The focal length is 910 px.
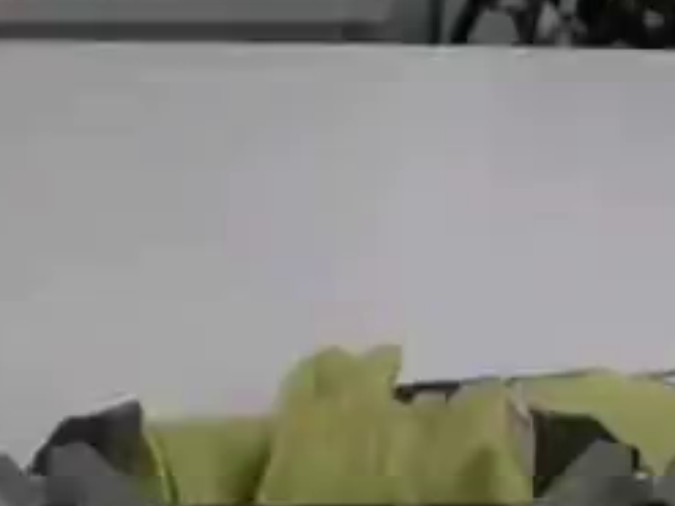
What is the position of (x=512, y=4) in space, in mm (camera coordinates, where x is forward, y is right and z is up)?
(1362, 262, 376)

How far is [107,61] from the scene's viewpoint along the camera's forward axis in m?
0.590

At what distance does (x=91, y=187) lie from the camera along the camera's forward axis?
0.437 metres

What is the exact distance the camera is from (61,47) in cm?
60.4

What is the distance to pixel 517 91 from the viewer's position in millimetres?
584

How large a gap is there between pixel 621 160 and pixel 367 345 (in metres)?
0.234

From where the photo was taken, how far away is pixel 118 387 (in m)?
0.308

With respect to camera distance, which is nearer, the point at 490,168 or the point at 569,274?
the point at 569,274

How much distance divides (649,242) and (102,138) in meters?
0.284

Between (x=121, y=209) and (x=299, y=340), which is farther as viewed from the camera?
(x=121, y=209)

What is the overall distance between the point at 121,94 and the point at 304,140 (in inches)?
4.99

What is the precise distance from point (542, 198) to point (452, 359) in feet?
0.494

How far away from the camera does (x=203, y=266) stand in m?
0.379

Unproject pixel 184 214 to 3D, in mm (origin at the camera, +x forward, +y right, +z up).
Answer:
(419, -72, 18)

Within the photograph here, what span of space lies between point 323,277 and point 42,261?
0.119 metres

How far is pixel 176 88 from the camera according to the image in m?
0.555

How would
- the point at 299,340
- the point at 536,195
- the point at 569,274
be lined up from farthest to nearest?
the point at 536,195 > the point at 569,274 > the point at 299,340

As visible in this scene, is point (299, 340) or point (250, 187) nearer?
point (299, 340)

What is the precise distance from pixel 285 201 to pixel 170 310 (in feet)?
0.343

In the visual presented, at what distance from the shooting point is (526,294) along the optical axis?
0.378 meters

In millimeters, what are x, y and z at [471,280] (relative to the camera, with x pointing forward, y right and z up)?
(384, 55, -11)

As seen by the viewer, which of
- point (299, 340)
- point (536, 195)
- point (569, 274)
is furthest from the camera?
point (536, 195)

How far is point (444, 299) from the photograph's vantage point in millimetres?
370
